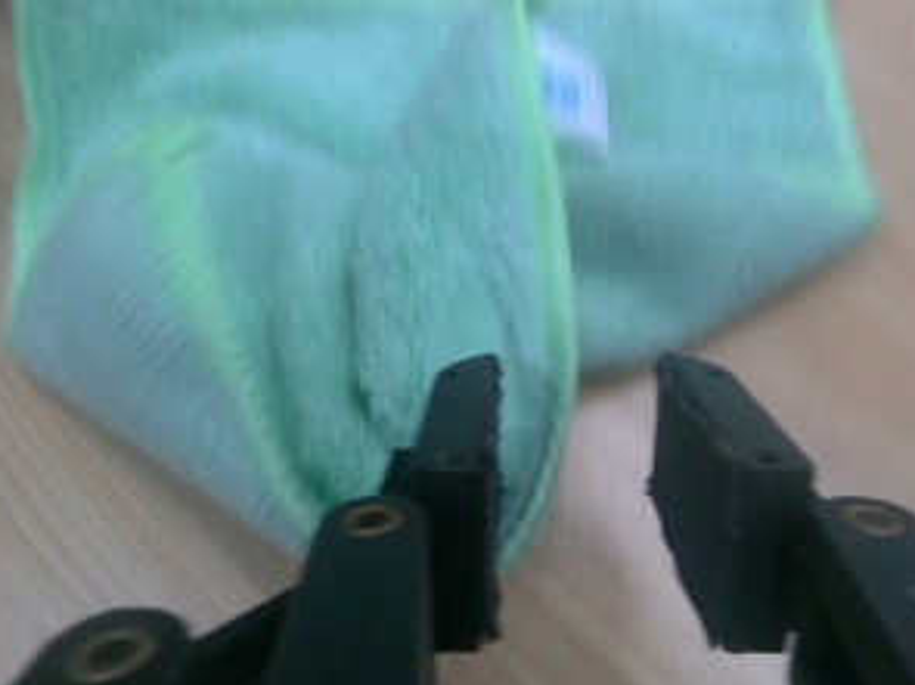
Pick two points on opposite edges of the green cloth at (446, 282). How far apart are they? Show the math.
Real span ≈ 20.3 cm
Opposite edges: (13, 282), (786, 282)
Apparent span = 786 − 13 = 773 px
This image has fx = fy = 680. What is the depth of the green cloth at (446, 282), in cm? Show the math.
Depth = focal length × real span ÷ apparent span = 680 × 20.3 ÷ 773 = 17.9 cm
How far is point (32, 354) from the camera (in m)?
0.17
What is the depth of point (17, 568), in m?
0.16
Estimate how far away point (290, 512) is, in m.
0.14
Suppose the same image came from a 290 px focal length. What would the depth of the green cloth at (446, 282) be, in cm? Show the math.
Depth = focal length × real span ÷ apparent span = 290 × 20.3 ÷ 773 = 7.6 cm
